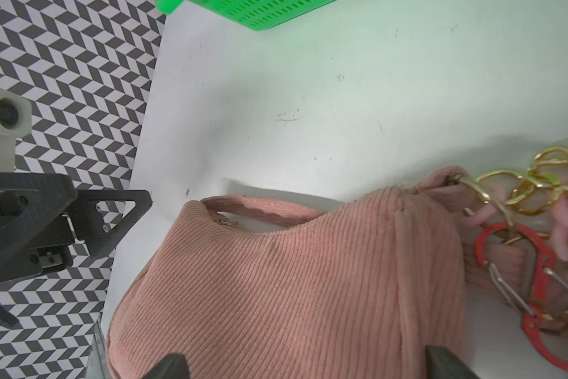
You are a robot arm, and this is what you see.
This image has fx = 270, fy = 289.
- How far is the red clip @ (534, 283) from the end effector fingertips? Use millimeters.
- 94 mm.
